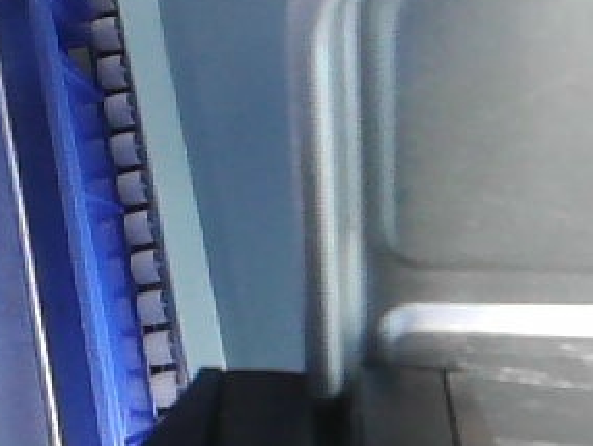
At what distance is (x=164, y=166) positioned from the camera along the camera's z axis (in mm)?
327

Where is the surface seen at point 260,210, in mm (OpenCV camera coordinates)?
(-12, -4, 337)

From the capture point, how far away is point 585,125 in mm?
120

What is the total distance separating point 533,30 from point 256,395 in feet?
0.166

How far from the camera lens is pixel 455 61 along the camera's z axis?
0.115 meters

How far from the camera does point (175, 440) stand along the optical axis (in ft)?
0.319

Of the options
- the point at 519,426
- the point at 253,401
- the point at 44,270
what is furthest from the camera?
the point at 44,270

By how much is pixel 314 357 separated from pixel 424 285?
2.1 centimetres

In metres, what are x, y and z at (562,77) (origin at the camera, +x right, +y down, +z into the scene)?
(0.030, -0.017, 0.117)

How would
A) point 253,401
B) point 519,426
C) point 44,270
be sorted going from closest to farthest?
1. point 253,401
2. point 519,426
3. point 44,270

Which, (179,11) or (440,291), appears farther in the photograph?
(179,11)

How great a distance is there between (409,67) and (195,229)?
215mm

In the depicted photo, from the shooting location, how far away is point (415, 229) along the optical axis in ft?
0.406

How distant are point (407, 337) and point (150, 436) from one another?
0.040 m

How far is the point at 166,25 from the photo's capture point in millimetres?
337

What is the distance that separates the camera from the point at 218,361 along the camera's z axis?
321 mm

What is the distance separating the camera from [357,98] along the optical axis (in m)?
0.112

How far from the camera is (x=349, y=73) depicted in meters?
0.109

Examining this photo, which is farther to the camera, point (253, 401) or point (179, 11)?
point (179, 11)

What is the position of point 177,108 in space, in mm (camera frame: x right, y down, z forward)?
(-39, -37, 331)

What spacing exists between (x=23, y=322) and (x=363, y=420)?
22.6 centimetres

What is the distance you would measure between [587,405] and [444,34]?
54 millimetres
